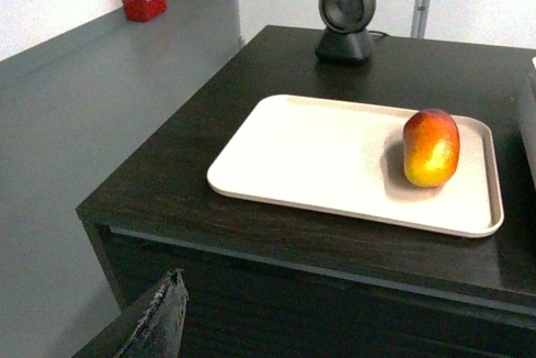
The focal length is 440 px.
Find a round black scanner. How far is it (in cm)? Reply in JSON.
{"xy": [346, 15], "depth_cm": 71.1}
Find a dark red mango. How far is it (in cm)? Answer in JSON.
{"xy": [431, 148], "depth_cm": 44.3}
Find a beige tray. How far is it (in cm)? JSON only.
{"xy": [311, 153], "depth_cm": 51.7}
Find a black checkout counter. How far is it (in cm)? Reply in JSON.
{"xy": [322, 335], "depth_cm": 43.8}
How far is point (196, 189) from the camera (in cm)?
46.6
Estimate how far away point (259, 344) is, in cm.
47.5
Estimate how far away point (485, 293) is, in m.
0.366
